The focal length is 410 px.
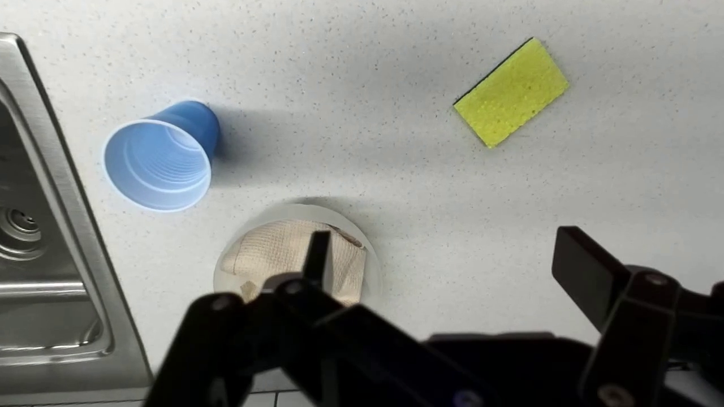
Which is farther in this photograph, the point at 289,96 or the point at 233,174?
the point at 233,174

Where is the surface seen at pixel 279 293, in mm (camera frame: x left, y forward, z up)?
(23, 109, -25)

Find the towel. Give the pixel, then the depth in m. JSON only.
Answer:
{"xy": [271, 249], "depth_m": 0.487}

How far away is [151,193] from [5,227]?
50.2 cm

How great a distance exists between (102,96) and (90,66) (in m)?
0.032

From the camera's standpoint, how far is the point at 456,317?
2.163ft

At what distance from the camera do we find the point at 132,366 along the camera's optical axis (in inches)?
26.18

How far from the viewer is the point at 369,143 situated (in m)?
0.499

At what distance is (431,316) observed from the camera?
2.151 ft

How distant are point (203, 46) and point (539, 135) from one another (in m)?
0.398

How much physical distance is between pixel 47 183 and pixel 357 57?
40.4cm

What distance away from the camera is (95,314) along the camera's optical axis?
65.1cm

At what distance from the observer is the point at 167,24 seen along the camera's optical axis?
42.0 cm

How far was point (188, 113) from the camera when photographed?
41.7 cm

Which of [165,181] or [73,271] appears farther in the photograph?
[73,271]

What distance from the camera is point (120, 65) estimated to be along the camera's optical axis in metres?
0.436

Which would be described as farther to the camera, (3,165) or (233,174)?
(3,165)

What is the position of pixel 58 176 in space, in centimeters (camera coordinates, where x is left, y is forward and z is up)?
(36.6, 49.3, 2.7)
